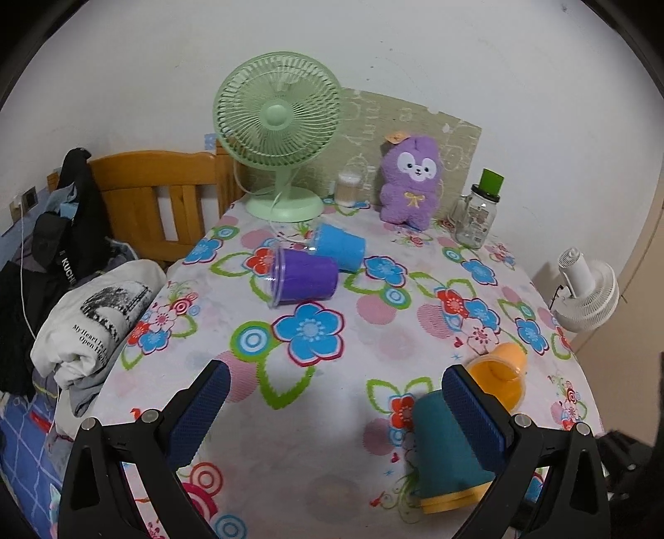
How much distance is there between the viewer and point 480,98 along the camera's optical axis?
41.7 cm

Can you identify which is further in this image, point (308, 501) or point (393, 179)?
point (393, 179)

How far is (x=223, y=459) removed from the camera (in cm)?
16.8

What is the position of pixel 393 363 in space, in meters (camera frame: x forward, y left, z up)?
(0.275, -0.067, -0.084)

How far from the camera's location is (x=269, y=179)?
596 millimetres

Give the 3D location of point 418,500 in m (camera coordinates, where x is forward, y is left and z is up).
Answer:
(0.158, -0.074, -0.186)

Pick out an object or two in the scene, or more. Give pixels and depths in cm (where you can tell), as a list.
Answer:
- green lid (491,182): 43.8 cm
- blue cup (340,247): 34.9 cm
- small container (349,189): 56.5 cm
- white fan (587,290)
- purple cup (305,278): 29.1 cm
- green fan (278,125): 32.9 cm

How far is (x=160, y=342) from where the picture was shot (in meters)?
0.242

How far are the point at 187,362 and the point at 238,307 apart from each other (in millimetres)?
98

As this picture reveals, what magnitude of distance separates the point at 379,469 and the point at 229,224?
46.7 centimetres

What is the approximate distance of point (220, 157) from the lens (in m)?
0.512

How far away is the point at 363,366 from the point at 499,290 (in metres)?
0.341

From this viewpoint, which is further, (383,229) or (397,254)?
(383,229)

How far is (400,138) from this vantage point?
19.25 inches

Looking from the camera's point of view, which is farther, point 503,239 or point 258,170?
point 503,239

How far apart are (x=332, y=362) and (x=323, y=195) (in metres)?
0.480

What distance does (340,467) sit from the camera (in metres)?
0.181

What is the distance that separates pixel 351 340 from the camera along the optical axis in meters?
0.293
